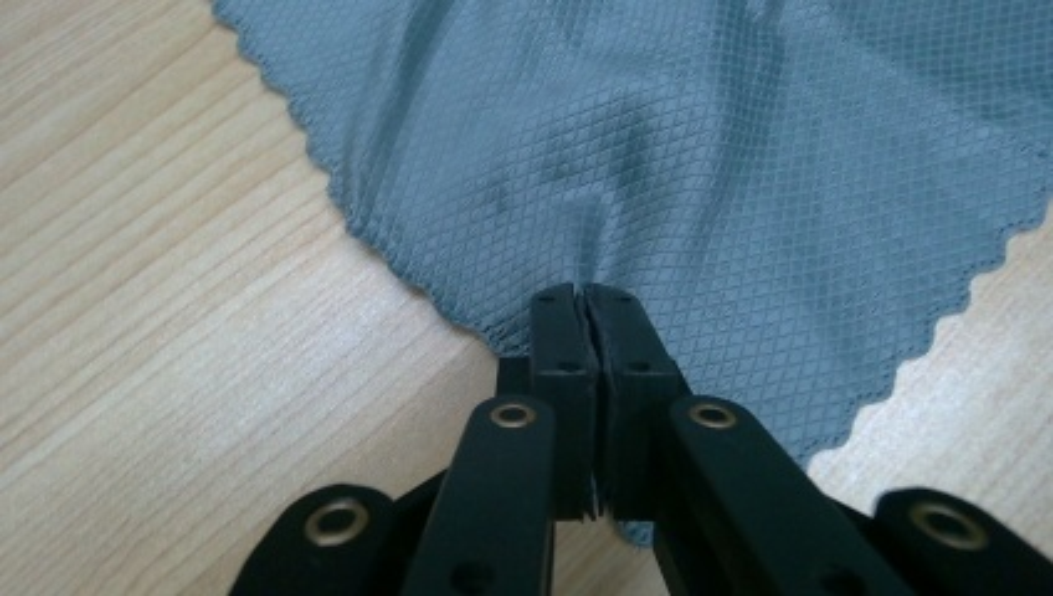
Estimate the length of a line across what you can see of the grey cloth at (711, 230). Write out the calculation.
True span ≈ 15.1 cm
Endpoints: (351, 230), (1019, 230)
Span in the image = 1019 - 351 = 668 px
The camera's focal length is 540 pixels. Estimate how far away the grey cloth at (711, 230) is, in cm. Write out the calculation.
Distance = focal length * true span / span in the image = 540 * 15.1 / 668 = 12.2 cm
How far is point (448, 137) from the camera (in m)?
0.13
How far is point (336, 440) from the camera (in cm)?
11.1
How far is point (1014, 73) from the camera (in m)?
0.13
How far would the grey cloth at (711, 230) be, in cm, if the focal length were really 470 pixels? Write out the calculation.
Distance = focal length * true span / span in the image = 470 * 15.1 / 668 = 10.6 cm
